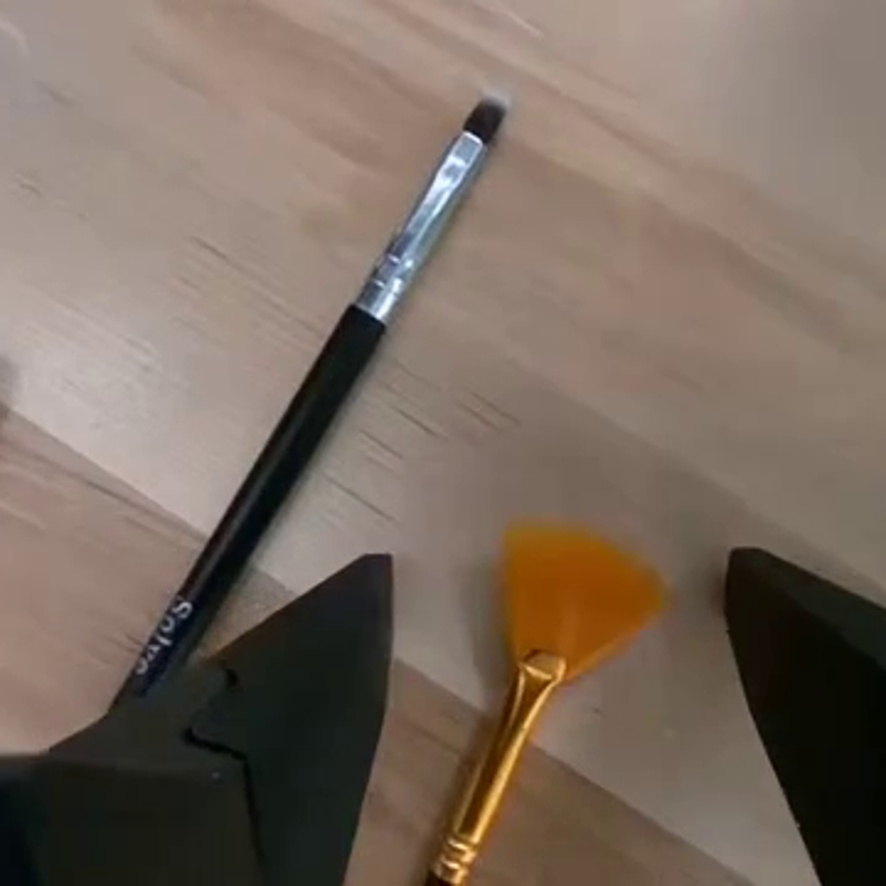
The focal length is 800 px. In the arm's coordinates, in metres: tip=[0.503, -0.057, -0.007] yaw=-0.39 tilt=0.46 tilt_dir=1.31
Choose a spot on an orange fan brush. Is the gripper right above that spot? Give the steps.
Orange fan brush: at (542, 646)
Spot straight below the gripper: (575, 579)
Error right in the image ≈ -0.005 m
Error up in the image ≈ -0.009 m
Image right, in the arm's axes = (cos(yaw), sin(yaw)) = (cos(-0.39), sin(-0.39)) = (0.925, -0.380)
Image up, in the arm's axes = (-sin(yaw), cos(yaw)) = (0.380, 0.925)
Move = error right × image right + error up × image up = -0.005 × (0.925, -0.380) + (-0.009) × (0.380, 0.925) = (-0.008, -0.006) m
Goal = tip + move = (0.503, -0.057) + (-0.008, -0.006) = (0.495, -0.063) m
Distance to move = √((-0.008)² + (-0.006)²) = 0.010 m
Lined up (within 0.02 m)? 0.010 < 0.02, so yes
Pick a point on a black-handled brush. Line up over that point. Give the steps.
Black-handled brush: at (299, 422)
Spot straight below the gripper: (575, 579)
Error right in the image ≈ -0.036 m
Error up in the image ≈ 0.020 m
Image right, in the arm's axes = (cos(yaw), sin(yaw)) = (cos(-0.39), sin(-0.39)) = (0.925, -0.380)
Image up, in the arm's axes = (-sin(yaw), cos(yaw)) = (0.380, 0.925)
Move = error right × image right + error up × image up = -0.036 × (0.925, -0.380) + 0.020 × (0.380, 0.925) = (-0.026, 0.032) m
Goal = tip + move = (0.503, -0.057) + (-0.026, 0.032) = (0.477, -0.025) m
Distance to move = √((-0.026)² + 0.032²) = 0.041 m
Lined up already (within 0.02 m)? 0.041 ≥ 0.02, so no
